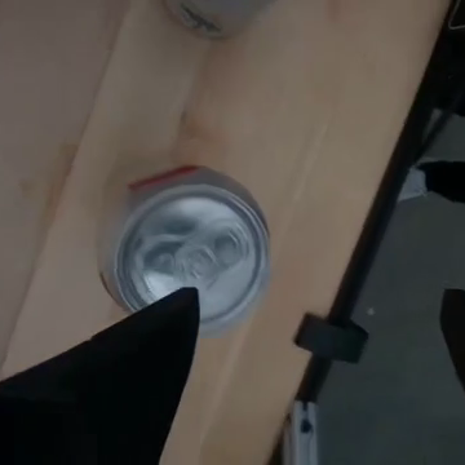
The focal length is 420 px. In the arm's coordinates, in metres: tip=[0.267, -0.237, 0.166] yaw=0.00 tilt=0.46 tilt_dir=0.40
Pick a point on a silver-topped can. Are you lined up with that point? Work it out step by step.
Silver-topped can: at (187, 253)
Where the gripper would land: (257, 267)
Offset right in the image ≈ -0.026 m
Offset up in the image ≈ 0.008 m
Image right, in the arm's axes = (cos(yaw), sin(yaw)) = (cos(0.00), sin(0.00)) = (1.000, 0.000)
Image up, in the arm's axes = (-sin(yaw), cos(yaw)) = (0.000, 1.000)
Move = offset right × image right + offset up × image up = -0.026 × (1.000, 0.000) + 0.008 × (0.000, 1.000) = (-0.026, 0.008) m
New position = tip + move = (0.267, -0.237) + (-0.026, 0.008) = (0.241, -0.229) m
Distance to move = √((-0.026)² + 0.008²) = 0.027 m
Lined up (within 0.02 m)? 0.027 ≥ 0.02, so no
